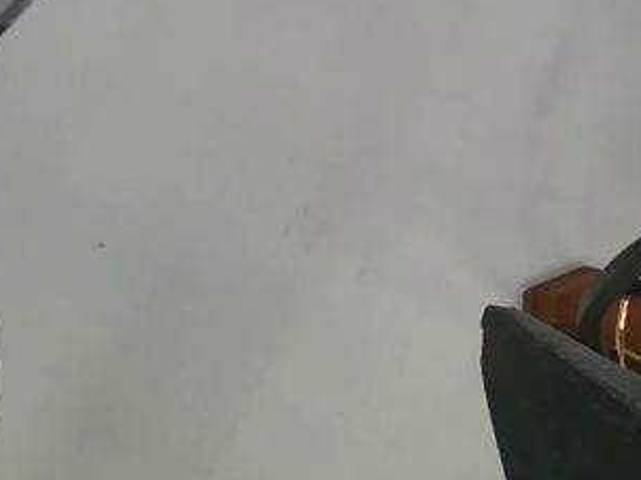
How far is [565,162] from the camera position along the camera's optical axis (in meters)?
0.563

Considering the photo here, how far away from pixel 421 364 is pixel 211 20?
0.812 feet

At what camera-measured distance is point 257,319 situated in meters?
0.445

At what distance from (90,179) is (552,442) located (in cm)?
36.8

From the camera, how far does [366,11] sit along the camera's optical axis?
56.1 cm

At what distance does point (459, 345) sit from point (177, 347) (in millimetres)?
163

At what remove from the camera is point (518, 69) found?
1.921 ft

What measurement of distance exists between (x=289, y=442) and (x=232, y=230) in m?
0.120

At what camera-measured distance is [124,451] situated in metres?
0.394

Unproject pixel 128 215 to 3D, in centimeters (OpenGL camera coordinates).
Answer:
(-10.5, 1.3, -44.4)

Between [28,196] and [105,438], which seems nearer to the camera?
[105,438]

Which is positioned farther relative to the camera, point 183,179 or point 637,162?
point 637,162

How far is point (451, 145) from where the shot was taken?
1.762 feet

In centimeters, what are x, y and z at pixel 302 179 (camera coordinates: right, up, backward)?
(-1.1, 3.6, -49.0)

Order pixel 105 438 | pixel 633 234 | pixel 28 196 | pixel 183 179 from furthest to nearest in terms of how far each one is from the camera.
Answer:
pixel 633 234, pixel 183 179, pixel 28 196, pixel 105 438

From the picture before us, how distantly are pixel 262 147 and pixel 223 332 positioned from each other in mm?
118

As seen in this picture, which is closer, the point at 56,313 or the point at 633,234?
the point at 56,313

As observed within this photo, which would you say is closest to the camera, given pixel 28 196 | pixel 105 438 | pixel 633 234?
pixel 105 438

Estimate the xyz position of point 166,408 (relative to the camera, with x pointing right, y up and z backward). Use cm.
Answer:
(-7.7, -8.4, -40.9)

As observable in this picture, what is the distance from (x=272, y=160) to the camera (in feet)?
1.602

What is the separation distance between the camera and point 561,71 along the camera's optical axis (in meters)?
0.600

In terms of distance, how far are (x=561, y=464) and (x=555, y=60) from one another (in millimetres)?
527

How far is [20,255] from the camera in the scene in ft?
1.362
